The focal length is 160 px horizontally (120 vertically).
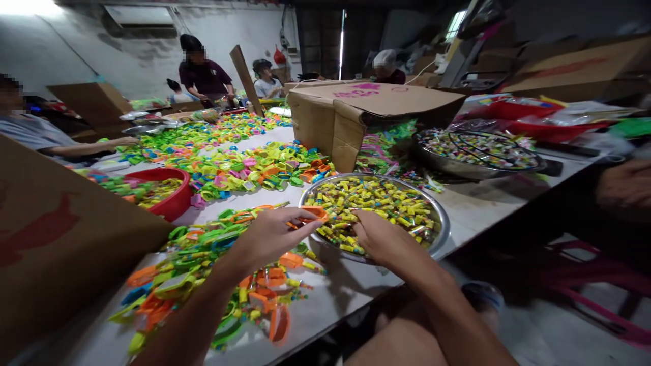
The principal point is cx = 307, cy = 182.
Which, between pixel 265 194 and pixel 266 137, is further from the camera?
pixel 266 137

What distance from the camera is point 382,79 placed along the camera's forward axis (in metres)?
1.55

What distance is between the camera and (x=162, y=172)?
622mm

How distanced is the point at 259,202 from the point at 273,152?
0.974ft

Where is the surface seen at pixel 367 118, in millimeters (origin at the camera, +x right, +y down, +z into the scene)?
(235, -336, 623)

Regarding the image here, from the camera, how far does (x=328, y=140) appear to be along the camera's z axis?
64.9 centimetres

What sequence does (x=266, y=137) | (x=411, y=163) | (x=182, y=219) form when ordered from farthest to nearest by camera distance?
(x=266, y=137), (x=411, y=163), (x=182, y=219)

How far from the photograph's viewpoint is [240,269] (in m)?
0.19

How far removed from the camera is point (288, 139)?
3.584 feet

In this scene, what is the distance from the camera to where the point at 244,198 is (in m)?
0.59

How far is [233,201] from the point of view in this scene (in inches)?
22.92

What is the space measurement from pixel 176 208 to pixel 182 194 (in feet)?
0.23

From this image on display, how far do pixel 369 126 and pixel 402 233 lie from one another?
1.864 ft

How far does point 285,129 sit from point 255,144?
0.36 metres

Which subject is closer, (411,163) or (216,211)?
(216,211)

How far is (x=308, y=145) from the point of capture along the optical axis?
0.78 meters

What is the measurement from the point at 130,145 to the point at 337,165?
142.0cm

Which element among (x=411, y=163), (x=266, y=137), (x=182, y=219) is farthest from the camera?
(x=266, y=137)

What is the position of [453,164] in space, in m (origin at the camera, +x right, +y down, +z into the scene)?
(0.463, -0.078, 0.504)

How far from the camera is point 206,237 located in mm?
358

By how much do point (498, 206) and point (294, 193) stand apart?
63.0 centimetres

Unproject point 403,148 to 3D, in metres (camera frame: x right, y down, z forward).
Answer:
(0.402, -0.190, 0.668)
